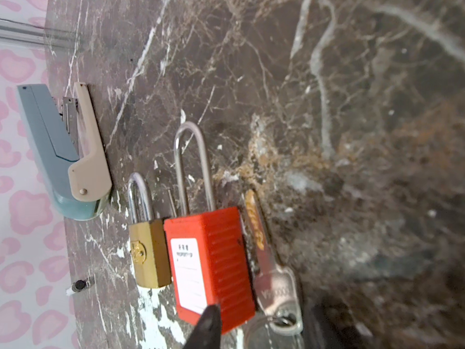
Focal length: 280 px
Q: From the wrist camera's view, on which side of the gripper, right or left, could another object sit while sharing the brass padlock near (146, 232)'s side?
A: Left.
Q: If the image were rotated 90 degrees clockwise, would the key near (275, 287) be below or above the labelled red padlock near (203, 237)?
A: Below.
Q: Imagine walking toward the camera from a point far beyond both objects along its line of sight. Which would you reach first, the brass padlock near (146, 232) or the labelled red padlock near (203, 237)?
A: The brass padlock.
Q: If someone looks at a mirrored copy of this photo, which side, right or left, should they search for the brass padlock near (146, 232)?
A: Right.
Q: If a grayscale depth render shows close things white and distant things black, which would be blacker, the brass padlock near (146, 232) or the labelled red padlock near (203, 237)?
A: The brass padlock.
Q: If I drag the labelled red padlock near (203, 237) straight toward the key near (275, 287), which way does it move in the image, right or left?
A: Right.
